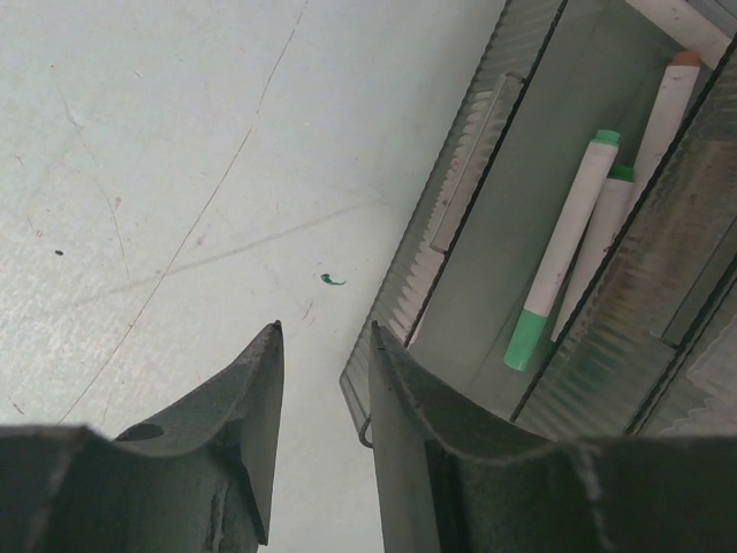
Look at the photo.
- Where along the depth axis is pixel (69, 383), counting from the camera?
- 22.4 centimetres
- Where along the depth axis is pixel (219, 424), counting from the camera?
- 7.4 centimetres
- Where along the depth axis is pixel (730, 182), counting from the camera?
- 17.4 centimetres
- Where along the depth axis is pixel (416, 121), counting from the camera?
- 23.2 centimetres
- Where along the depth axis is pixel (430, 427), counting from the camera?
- 7.5 centimetres
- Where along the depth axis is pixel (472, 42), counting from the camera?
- 22.9 centimetres
